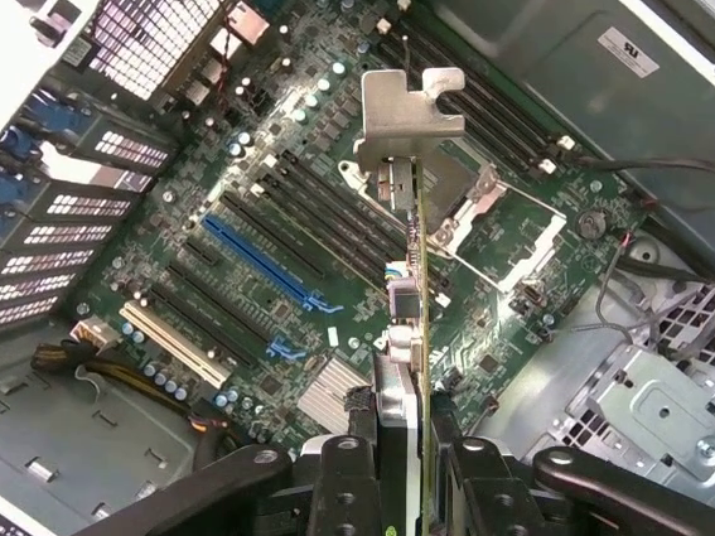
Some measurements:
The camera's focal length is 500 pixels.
distance camera the spot at (188, 391)
(Unit: cm) Say it as you would aloud.

thirty-six centimetres

How far does the spot at (131, 73) lie from the point of view of this shot in cm? Say it as you would aloud.

twenty-seven centimetres

How distant is the spot at (131, 73) from the spot at (675, 406) in cm? Say it as you would aloud.

thirty-six centimetres

Q: distance between the spot at (188, 391) and the spot at (661, 265) in cm? Say it as you would aloud.

thirty-six centimetres

Tell me how far it is between the spot at (73, 257) and the spot at (119, 44). (Unit: cm) Say it as you would aloud.

fourteen centimetres

